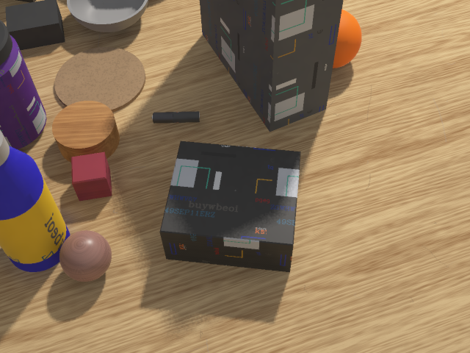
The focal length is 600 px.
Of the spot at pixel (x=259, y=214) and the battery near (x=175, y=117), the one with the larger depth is the battery near (x=175, y=117).
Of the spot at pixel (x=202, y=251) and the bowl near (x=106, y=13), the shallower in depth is the spot at pixel (x=202, y=251).
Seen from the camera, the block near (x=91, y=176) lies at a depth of 501 mm.
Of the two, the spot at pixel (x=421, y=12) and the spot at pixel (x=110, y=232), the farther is the spot at pixel (x=421, y=12).
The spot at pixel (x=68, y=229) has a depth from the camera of 506 mm.
